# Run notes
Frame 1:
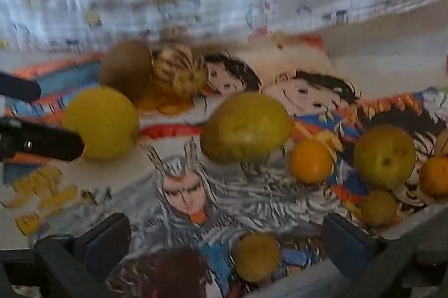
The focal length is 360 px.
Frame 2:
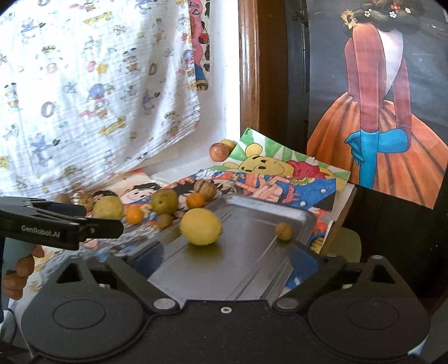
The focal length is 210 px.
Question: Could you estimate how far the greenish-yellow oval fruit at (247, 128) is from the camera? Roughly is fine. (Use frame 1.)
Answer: I'd say 10 inches.

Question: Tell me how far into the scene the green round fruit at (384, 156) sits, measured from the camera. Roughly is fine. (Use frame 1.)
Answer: I'd say 10 inches.

